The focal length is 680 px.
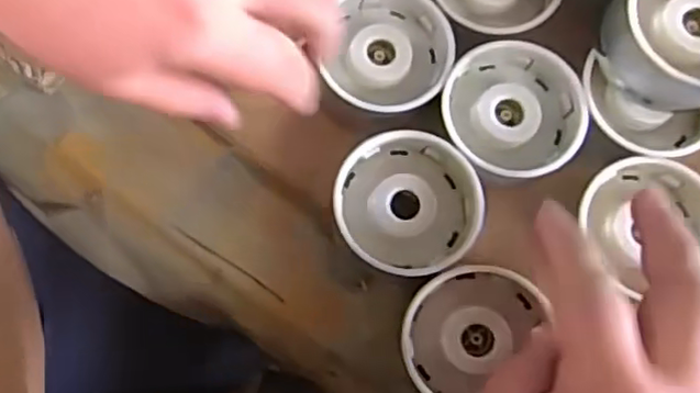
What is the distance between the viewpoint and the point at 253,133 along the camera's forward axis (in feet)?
1.15

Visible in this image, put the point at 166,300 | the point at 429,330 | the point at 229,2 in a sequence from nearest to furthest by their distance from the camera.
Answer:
the point at 229,2, the point at 429,330, the point at 166,300

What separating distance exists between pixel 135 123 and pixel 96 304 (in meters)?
0.12

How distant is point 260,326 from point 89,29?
18.7 cm

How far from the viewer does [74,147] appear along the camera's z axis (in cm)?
33.9

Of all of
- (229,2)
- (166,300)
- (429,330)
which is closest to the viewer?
(229,2)

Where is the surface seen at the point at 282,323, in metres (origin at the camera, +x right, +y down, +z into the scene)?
(-0.036, 0.064, 0.343)

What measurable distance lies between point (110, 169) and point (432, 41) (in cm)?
17.8

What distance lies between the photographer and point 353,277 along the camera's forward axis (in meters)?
0.35

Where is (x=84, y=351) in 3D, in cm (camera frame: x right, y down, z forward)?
(-15.3, 8.9, 37.2)

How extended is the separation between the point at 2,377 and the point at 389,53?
0.24 meters

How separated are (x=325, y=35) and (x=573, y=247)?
0.393ft

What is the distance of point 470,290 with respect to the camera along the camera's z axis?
0.33 metres

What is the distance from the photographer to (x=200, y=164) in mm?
348

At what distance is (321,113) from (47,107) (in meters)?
0.14

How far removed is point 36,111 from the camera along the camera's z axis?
1.118 feet

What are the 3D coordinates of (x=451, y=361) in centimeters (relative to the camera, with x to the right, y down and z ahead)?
(4.4, 7.5, 31.7)

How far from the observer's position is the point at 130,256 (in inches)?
14.02

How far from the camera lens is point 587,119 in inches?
13.36

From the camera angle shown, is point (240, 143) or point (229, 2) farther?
point (240, 143)

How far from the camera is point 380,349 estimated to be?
34.2 cm

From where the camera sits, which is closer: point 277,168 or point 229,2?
point 229,2
